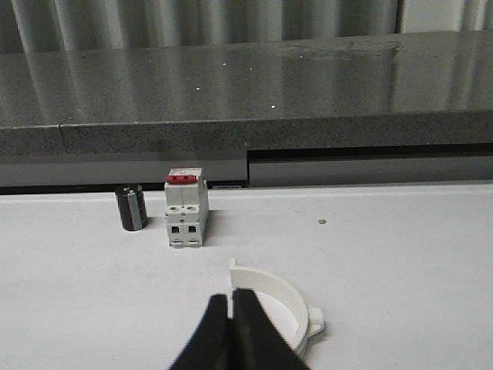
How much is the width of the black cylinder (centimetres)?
Around 2.8 cm across.
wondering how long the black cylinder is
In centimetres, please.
About 5.3 cm, I think.
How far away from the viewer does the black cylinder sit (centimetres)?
It's about 48.7 cm away.
